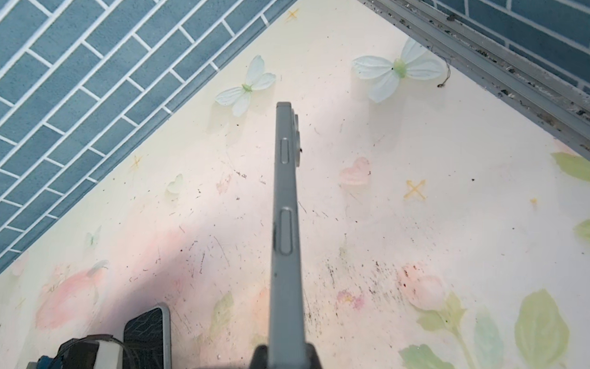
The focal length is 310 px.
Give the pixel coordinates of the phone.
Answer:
[283,203]

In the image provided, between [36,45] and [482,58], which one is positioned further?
[36,45]

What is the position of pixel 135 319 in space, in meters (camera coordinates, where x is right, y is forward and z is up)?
(-0.217, 0.416, -0.170)

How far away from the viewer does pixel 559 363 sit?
0.24 meters

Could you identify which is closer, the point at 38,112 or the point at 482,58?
the point at 482,58

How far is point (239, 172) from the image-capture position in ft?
1.48

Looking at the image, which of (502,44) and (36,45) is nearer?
(502,44)

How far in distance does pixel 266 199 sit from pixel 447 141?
0.22 metres

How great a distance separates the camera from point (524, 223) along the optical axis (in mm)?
279

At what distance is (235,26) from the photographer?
0.57m

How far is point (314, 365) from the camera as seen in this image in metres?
0.07

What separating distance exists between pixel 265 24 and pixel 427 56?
0.33 m

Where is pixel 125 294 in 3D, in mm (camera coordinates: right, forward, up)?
(-252, 458, -154)

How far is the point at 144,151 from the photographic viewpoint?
0.58 meters

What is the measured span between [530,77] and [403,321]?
294 millimetres

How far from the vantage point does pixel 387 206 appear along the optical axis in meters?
0.34

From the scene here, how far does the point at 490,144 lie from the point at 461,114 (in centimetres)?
4.3

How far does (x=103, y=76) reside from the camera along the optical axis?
0.52 m
